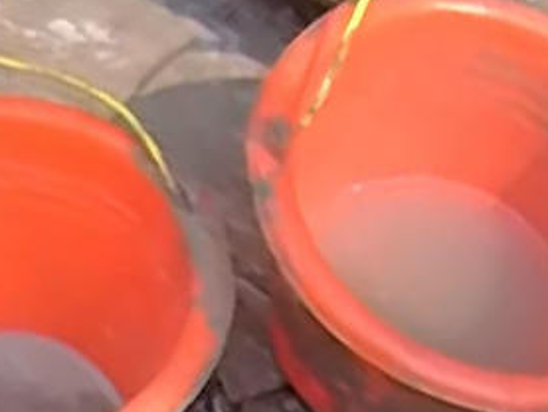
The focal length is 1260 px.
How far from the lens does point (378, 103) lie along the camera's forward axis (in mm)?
845

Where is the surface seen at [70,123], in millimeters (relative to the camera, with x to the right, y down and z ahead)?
(-133, -54, 819)

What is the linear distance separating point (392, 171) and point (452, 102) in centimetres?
6.6

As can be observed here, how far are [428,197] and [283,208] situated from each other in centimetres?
20.8

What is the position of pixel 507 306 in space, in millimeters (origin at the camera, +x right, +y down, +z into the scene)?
(162, 70, 892)

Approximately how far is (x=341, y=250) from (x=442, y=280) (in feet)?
0.242

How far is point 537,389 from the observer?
2.200ft

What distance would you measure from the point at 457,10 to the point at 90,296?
0.316m

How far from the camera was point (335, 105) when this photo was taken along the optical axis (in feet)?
2.753

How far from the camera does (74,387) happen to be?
0.854 m

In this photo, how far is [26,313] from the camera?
87.7 cm

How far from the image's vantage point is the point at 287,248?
690mm

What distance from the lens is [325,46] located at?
76.5cm

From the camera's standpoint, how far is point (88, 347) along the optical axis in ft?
2.934

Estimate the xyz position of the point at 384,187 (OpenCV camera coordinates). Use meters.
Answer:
(0.076, -0.013, 0.885)

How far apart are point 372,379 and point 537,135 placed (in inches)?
8.69

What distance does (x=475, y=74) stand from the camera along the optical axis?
836 millimetres
